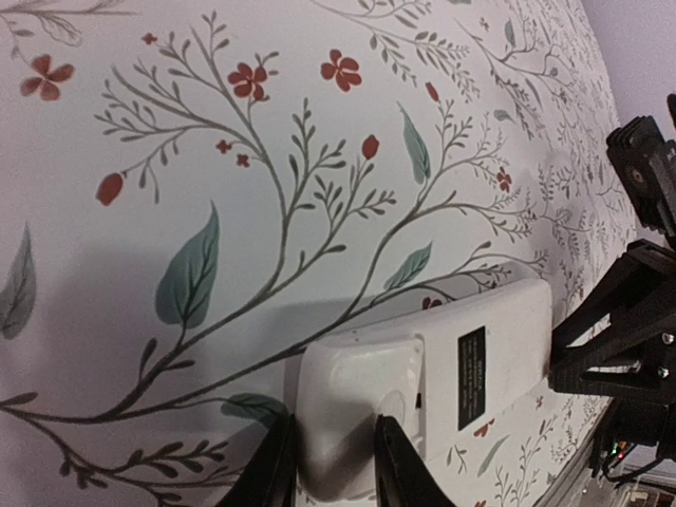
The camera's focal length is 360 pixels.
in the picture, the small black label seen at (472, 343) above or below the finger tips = above
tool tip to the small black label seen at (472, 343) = 5.7 cm
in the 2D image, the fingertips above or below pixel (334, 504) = above
